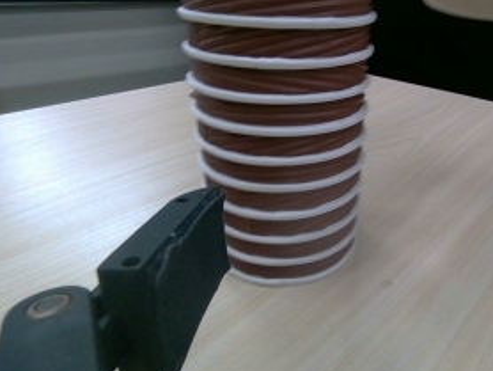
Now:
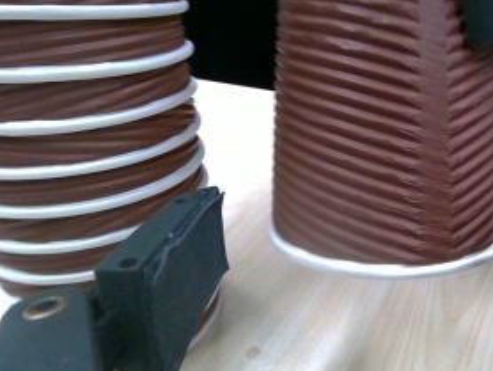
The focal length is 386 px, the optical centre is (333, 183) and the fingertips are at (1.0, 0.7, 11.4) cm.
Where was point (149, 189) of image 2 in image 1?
[335, 124]
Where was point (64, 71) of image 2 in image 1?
[302, 21]
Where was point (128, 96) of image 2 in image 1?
[336, 46]
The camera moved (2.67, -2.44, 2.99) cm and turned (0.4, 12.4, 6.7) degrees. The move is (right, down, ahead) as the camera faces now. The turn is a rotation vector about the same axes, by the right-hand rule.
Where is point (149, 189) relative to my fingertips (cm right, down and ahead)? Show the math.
Same point in image 1: (335, 124)
Lens distortion: small
Without the rotation = (335, 124) rotated by (-0.4, -12.4, -6.7) degrees = (243, 130)
Parallax in x = 243 - 149 = 94 px
Pixels from centre = 243 - 333 = -90 px
Depth = (focal length × move right - pixels from centre × move ahead) / parallax = (386 × 2.67 - (-90) × 2.99) / 94 = (1030.62 - (-269.1)) / 94 = 1299.72 / 94 = 13.8 cm
Right of the camera = (x - centre x) × depth / focal length = (149 - 333) × 13.8 / 386 = -6.6 cm
Down from the camera = (y - centre y) × depth / focal length = (189 - 183) × 13.8 / 386 = 0.2 cm
Offset = (right, down, depth) - fingertips = (-6.6, 0.2, 13.8) - (1.0, 0.7, 11.4) = (-7.6, -0.5, 2.4) cm
Between the fingers? no
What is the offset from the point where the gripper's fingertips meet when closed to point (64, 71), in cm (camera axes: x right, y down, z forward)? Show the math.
Same point in image 1: (302, 21)
Lens distortion: small
Without the rotation = (302, 21) rotated by (-0.4, -12.4, -6.7) degrees = (196, 26)
Parallax in x = 196 - 64 = 132 px
Pixels from centre = 196 - 333 = -137 px
Depth = (focal length × move right - pixels from centre × move ahead) / parallax = (386 × 2.67 - (-137) × 2.99) / 132 = (1030.62 - (-409.63)) / 132 = 1440.25 / 132 = 10.9 cm
Right of the camera = (x - centre x) × depth / focal length = (64 - 333) × 10.9 / 386 = -7.6 cm
Down from the camera = (y - centre y) × depth / focal length = (71 - 183) × 10.9 / 386 = -3.2 cm
Offset = (right, down, depth) - fingertips = (-7.6, -3.2, 10.9) - (1.0, 0.7, 11.4) = (-8.6, -3.9, -0.5) cm
Between the fingers? no
